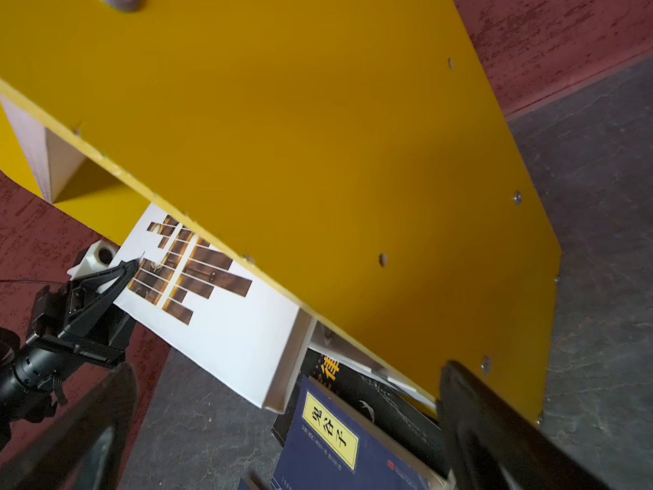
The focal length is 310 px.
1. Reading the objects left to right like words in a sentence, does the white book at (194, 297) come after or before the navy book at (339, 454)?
Before.
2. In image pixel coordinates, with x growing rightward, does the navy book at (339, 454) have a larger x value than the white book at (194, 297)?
Yes.
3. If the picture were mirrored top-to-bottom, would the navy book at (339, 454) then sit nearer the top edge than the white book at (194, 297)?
Yes.
